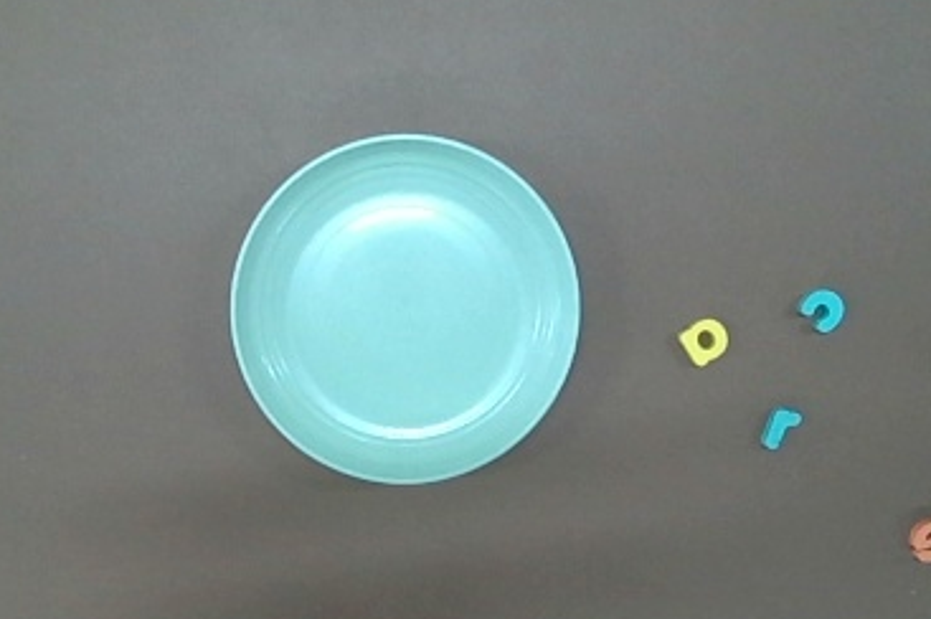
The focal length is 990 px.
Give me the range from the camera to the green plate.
Roughly 57cm from the viewpoint.

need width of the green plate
20cm or so.

